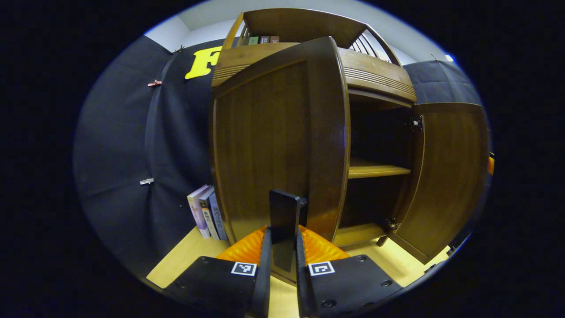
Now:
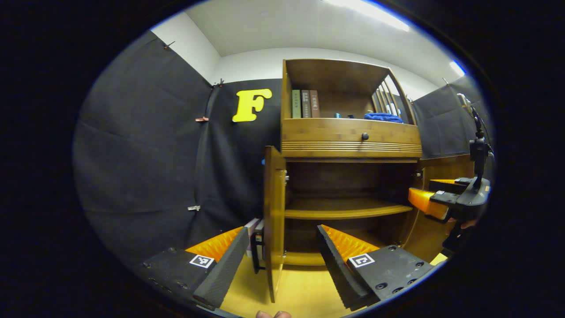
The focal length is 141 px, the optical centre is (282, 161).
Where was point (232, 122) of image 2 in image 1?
[185, 80]
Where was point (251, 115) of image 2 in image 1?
[205, 69]
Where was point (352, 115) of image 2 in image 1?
hidden
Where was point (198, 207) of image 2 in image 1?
[151, 180]
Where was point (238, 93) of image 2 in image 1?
[195, 53]
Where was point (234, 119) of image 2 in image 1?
[186, 76]
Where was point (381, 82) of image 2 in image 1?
[359, 36]
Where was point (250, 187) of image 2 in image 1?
[201, 149]
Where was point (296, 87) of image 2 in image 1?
[255, 35]
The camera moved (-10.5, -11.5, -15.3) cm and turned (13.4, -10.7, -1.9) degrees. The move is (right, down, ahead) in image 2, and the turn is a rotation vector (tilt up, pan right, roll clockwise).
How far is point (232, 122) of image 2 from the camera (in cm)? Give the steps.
In image 1: (185, 80)
Lens distortion: too large to triangulate
Estimated depth ≈ 99.4 cm
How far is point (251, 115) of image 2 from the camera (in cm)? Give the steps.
In image 1: (205, 69)
Lens distortion: too large to triangulate
Estimated depth ≈ 98.3 cm
